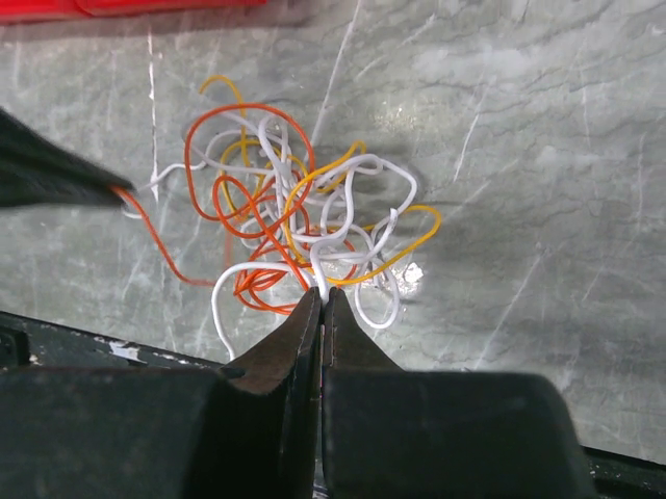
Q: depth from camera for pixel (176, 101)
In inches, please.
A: 9.9 in
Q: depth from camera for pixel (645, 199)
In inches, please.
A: 6.4 in
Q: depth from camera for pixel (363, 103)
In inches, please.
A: 8.0 in
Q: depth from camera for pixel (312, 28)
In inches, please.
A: 8.3 in
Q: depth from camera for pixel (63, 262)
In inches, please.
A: 12.4 in
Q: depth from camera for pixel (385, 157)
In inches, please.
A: 8.0 in
